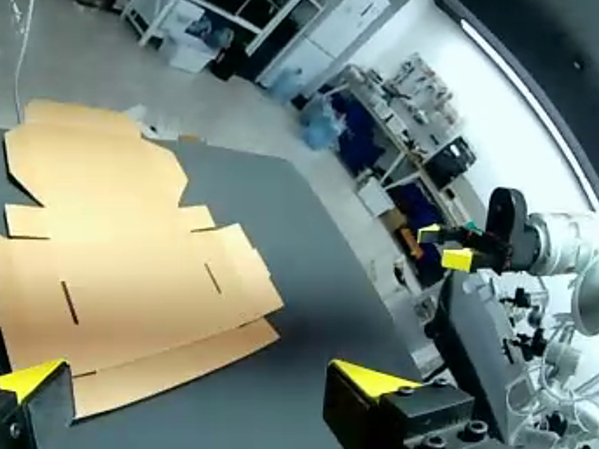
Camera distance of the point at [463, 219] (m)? 4.44
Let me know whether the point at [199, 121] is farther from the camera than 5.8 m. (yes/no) No
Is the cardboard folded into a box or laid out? It is laid out mostly flat, not assembled into a box.
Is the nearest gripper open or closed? It is open.
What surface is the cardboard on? It is on a dark grey tabletop.
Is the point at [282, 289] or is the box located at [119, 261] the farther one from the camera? point at [282, 289]
